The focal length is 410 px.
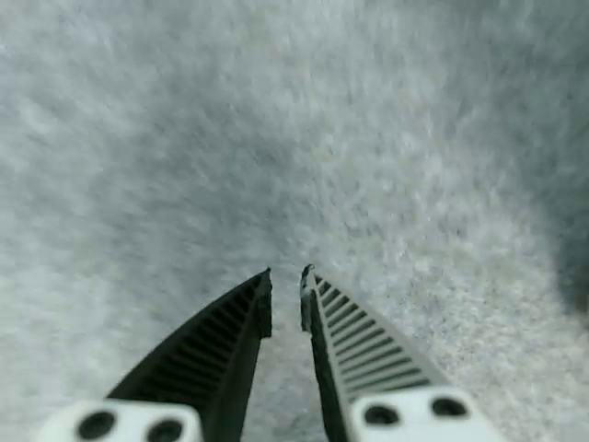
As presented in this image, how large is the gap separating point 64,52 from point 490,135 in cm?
18.7

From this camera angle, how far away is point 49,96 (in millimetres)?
194

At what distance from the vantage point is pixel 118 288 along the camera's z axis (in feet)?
0.604

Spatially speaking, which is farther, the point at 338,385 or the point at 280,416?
the point at 280,416

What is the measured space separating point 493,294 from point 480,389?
34 millimetres

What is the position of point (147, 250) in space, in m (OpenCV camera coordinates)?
(-0.064, 0.013, 0.181)

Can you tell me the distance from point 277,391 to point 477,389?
75mm

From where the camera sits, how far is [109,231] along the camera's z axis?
0.610ft

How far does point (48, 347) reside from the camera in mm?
192

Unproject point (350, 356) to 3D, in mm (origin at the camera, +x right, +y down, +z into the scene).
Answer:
(12, 29, 90)

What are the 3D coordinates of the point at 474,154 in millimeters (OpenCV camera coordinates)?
(66, -24, 152)

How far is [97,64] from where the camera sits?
0.617 feet

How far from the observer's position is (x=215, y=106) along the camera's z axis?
0.577ft

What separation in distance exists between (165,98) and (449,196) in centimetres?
12.4

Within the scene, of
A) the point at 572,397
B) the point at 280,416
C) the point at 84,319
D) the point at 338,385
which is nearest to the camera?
the point at 338,385

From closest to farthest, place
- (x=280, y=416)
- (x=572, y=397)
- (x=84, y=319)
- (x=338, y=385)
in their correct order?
(x=338, y=385), (x=572, y=397), (x=280, y=416), (x=84, y=319)

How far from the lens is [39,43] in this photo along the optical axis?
196 mm

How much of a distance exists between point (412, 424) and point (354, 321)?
36mm

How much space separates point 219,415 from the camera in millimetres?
80

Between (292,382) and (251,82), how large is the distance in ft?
0.403

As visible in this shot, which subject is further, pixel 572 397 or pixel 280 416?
pixel 280 416

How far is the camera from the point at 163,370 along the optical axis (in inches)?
3.45

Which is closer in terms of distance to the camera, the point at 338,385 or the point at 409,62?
the point at 338,385
